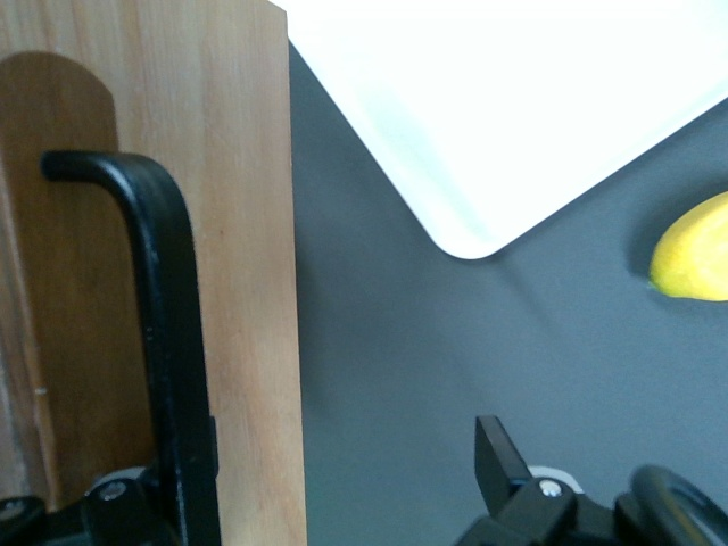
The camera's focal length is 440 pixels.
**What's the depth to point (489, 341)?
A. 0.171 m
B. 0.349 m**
B. 0.349 m

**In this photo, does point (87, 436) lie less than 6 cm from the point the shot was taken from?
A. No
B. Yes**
A. No

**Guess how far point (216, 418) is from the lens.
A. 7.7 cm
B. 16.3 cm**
B. 16.3 cm

